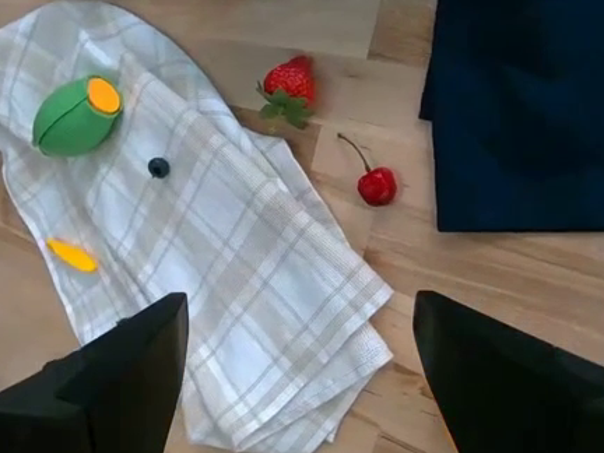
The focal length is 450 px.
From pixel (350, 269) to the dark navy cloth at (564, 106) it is 13.8 centimetres.
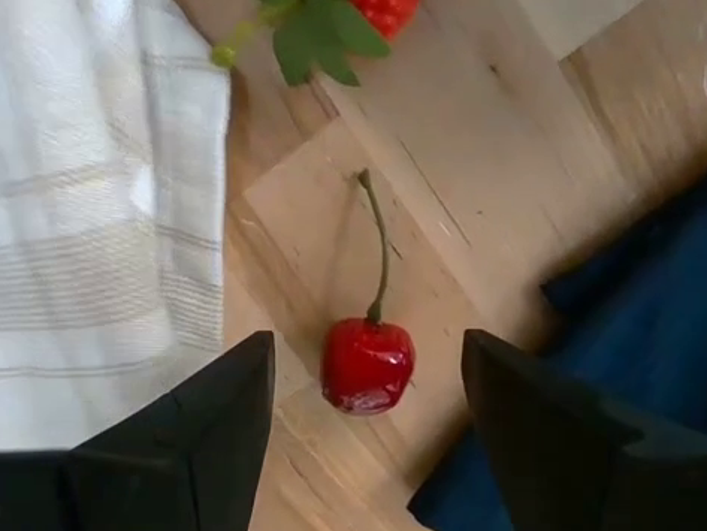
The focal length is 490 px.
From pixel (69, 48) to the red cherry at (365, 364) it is 8.6 centimetres.
